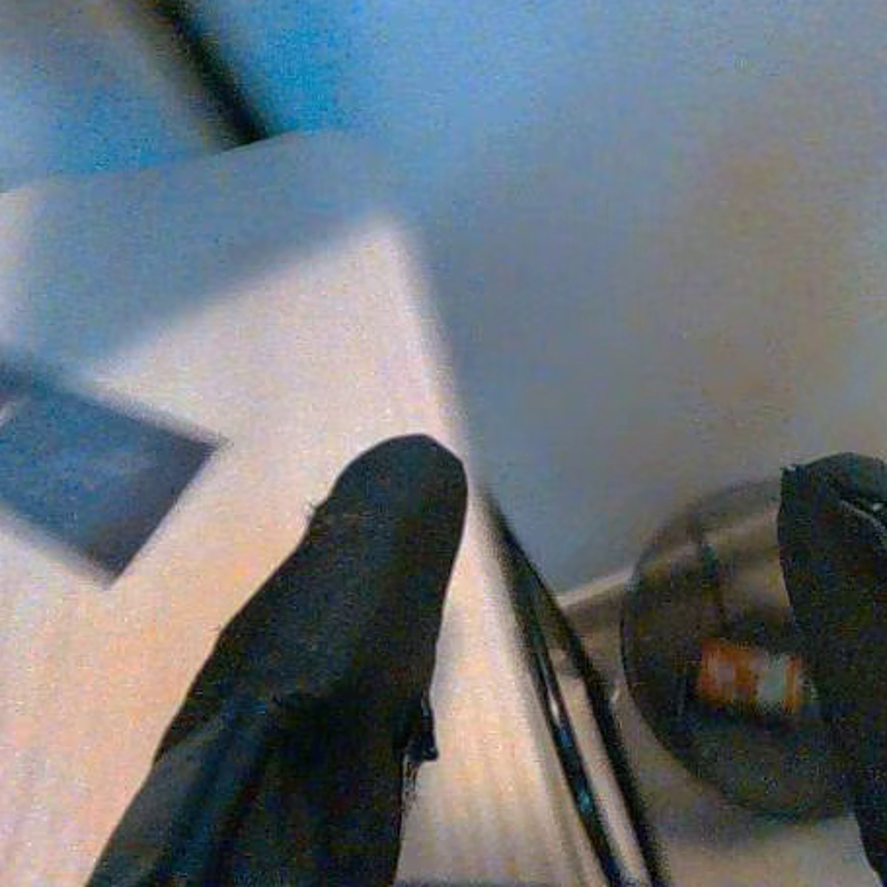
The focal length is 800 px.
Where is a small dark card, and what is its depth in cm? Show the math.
Location: (92, 472)
Opposite edges: (12, 514), (85, 394)
Size in the image = √((85 − 12)² + (514 − 394)²) = 140 px
Real size ≈ 4.3 cm
Distance = focal length × real size / size in the image = 800 × 4.3 / 140 = 24.6 cm
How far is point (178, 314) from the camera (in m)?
0.269
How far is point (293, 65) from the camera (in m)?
0.346
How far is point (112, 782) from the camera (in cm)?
17.0
